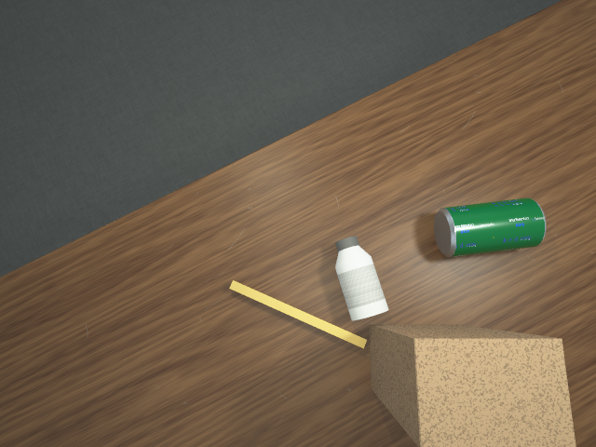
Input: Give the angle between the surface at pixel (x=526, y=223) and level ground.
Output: around 8 deg
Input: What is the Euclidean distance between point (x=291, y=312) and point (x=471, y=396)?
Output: around 25.7 cm
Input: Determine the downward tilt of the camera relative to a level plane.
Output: around 78 deg
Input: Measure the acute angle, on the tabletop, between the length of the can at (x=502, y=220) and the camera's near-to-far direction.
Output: around 87 deg
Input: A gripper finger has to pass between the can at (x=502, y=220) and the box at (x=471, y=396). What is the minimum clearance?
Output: around 8.7 cm
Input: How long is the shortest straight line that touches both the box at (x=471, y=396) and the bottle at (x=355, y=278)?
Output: around 1.3 cm
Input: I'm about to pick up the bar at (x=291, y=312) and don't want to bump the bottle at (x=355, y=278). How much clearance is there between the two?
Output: around 1.5 cm
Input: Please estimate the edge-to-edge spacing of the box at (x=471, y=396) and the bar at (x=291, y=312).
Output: around 0.6 cm
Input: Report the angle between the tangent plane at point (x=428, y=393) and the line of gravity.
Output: around 90 deg
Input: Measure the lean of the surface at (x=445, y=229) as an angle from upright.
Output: around 1 deg
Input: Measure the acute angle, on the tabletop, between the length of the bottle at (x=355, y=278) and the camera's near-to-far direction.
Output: around 13 deg
